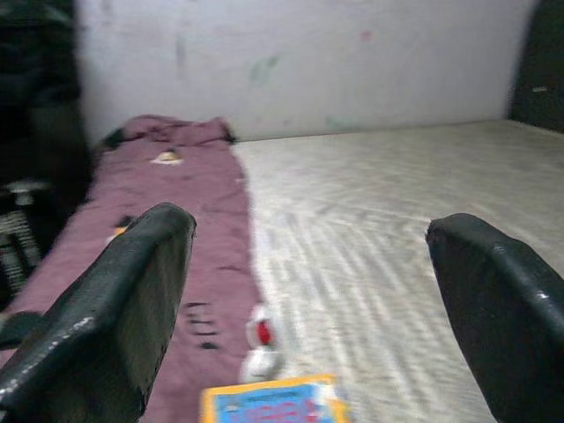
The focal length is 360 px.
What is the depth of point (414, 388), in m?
0.454
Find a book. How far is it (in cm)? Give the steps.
Location: (308, 398)
Opposite edges: (201, 398), (340, 398)
Apparent span = 340 - 201 = 139 px
Real span ≈ 16.6 cm
Distance = focal length · real span / apparent span = 360 · 16.6 / 139 = 43.0 cm
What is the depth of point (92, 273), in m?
0.064
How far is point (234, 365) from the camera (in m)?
0.461
